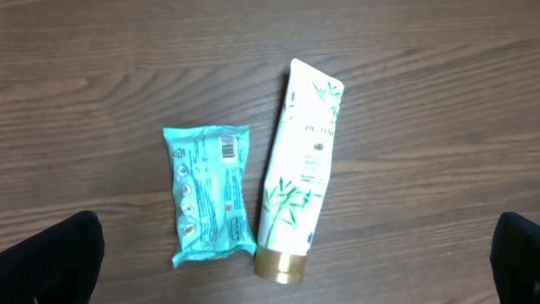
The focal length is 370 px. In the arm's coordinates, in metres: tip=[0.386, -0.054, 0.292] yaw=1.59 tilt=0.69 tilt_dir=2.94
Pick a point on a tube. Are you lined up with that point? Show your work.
Tube: pixel (298, 173)
Where the gripper would land if lowered straight down: (238, 193)
Gap right in the picture ≈ 0.056 m
Gap up in the picture ≈ 0.021 m
Picture right, in the arm's axes = (cos(yaw), sin(yaw)) = (cos(1.59), sin(1.59)) = (-0.019, 1.000)
Picture up, in the arm's axes = (-sin(yaw), cos(yaw)) = (-1.000, -0.019)
Move = gap right · picture right + gap up · picture up = 0.056 · (-0.019, 1.000) + 0.021 · (-1.000, -0.019) = (-0.022, 0.056) m
Target = tip + move = (0.386, -0.054) + (-0.022, 0.056) = (0.364, 0.002) m
Length of the move = √((-0.022)² + 0.056²) = 0.060 m
Lined up (within 0.02 m)? 0.060 ≥ 0.02, so no
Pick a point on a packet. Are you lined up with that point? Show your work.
Packet: pixel (209, 148)
Where the gripper would land if lowered straight down: (238, 193)
Gap right in the picture ≈ -0.029 m
Gap up in the picture ≈ 0.045 m
Picture right, in the arm's axes = (cos(yaw), sin(yaw)) = (cos(1.59), sin(1.59)) = (-0.019, 1.000)
Picture up, in the arm's axes = (-sin(yaw), cos(yaw)) = (-1.000, -0.019)
Move = gap right · picture right + gap up · picture up = -0.029 · (-0.019, 1.000) + 0.045 · (-1.000, -0.019) = (-0.044, -0.030) m
Target = tip + move = (0.386, -0.054) + (-0.044, -0.030) = (0.342, -0.084) m
Length of the move = √((-0.044)² + (-0.030)²) = 0.053 m
Lined up (within 0.02 m)? 0.053 ≥ 0.02, so no
